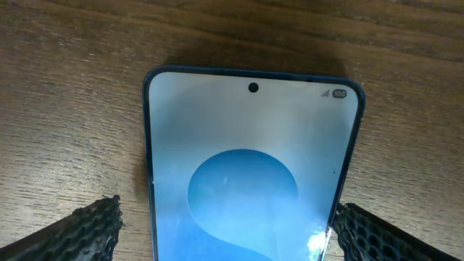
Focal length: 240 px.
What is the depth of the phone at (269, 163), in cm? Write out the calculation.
Physical size ~ 7.7 cm
Edges: (147, 163), (348, 163)
Apparent size = 348 - 147 = 201 px
Depth = focal length * physical size / apparent size = 240 * 7.7 / 201 = 9.2 cm
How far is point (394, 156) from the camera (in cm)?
9.6
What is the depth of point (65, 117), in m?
0.094
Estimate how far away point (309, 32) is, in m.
0.081
